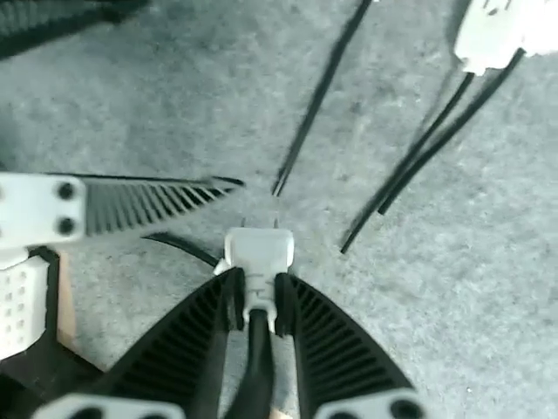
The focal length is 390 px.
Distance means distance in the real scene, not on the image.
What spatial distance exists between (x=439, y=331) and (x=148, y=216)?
21.6 cm

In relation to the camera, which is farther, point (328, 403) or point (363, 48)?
point (363, 48)

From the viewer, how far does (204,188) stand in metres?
0.146

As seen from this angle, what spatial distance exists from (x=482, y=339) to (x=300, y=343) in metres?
0.219

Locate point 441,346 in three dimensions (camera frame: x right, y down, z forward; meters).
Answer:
(0.104, 0.092, 0.269)

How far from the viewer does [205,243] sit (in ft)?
0.835

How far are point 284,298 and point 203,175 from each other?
149 millimetres

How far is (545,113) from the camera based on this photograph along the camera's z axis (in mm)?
246

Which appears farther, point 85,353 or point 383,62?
point 85,353

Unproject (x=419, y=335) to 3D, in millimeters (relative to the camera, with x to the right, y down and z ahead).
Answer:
(88, 85, 268)

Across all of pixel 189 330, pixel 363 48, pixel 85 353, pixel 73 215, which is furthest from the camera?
pixel 85 353

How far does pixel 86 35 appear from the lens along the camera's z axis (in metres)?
0.233

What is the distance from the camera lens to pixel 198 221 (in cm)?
25.2

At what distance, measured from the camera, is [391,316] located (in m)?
0.265

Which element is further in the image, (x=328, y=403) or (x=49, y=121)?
(x=49, y=121)

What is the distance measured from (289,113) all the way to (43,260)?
180 mm

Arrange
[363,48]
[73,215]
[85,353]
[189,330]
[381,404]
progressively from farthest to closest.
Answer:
[85,353] → [363,48] → [73,215] → [189,330] → [381,404]

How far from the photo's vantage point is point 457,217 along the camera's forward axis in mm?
254

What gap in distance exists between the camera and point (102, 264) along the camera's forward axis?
0.255 m

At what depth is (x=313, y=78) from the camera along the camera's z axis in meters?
0.238

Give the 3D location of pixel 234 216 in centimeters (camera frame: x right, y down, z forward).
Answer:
(-3.5, 0.4, 25.2)

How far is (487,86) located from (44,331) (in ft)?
1.055

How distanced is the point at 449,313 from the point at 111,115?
0.827 feet
